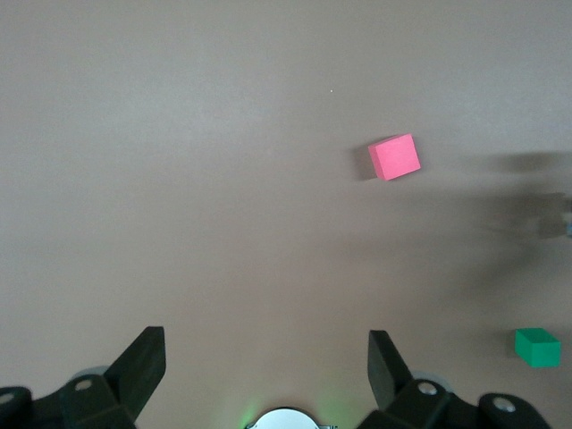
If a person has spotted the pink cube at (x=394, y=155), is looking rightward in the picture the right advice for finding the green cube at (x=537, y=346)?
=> yes
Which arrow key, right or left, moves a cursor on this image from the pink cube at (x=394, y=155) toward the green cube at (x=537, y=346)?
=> right
